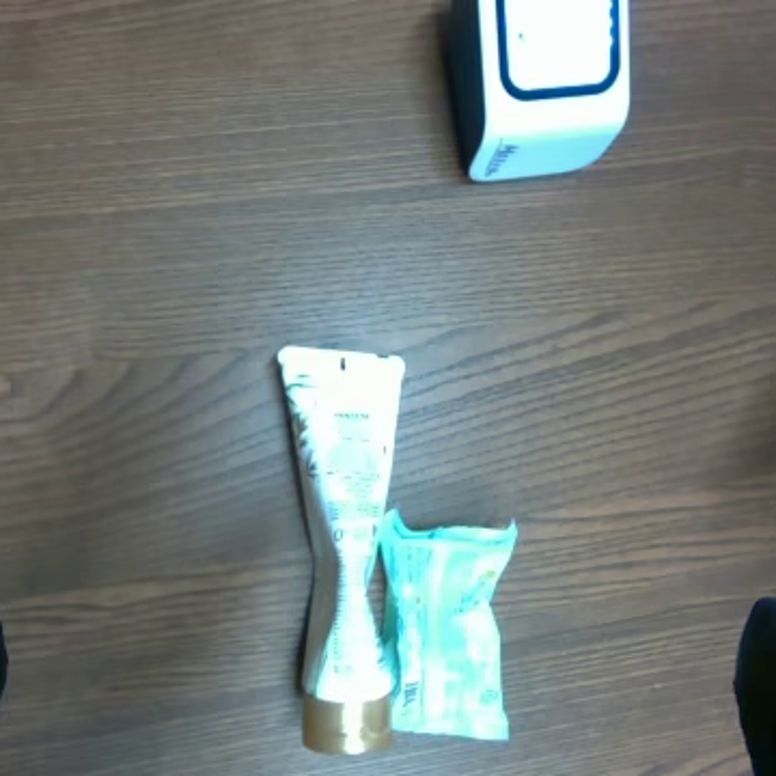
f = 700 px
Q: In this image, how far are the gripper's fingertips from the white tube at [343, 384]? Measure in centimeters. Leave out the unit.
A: 29.7
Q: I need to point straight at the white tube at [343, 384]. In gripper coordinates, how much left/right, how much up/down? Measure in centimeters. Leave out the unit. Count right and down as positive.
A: -0.9, 9.7
